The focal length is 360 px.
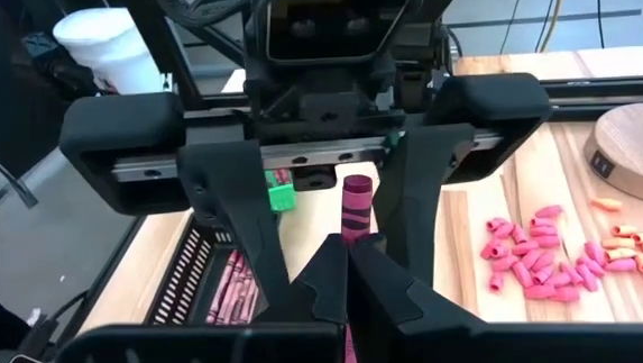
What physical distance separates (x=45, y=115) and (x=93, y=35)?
66.1 cm

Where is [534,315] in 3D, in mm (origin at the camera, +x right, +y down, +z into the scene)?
(200, 126, 343)

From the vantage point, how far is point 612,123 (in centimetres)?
45.0

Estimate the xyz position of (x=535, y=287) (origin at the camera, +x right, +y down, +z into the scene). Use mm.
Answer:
(208, 102, 355)

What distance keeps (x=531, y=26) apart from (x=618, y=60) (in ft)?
6.611

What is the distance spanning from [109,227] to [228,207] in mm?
1777

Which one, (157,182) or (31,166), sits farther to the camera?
(31,166)

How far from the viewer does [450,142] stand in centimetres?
14.1

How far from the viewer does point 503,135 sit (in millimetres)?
163

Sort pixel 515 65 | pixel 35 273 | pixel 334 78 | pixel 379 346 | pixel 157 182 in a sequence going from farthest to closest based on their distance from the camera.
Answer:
pixel 35 273 > pixel 515 65 > pixel 157 182 > pixel 334 78 > pixel 379 346

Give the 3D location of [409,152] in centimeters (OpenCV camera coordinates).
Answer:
(3.3, -1.1, 13.8)

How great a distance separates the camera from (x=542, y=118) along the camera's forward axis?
0.494ft

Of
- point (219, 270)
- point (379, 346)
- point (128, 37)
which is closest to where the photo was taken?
point (379, 346)

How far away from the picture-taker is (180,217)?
1.639 ft

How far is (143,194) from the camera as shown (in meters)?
0.166

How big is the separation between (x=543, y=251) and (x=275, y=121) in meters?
0.356

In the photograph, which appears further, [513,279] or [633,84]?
[633,84]

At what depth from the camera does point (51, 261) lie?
154.2cm

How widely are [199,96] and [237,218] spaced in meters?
0.544

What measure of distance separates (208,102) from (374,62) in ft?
1.750

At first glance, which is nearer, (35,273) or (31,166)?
(35,273)

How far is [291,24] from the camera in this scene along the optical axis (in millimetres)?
121

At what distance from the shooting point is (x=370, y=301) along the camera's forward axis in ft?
0.247
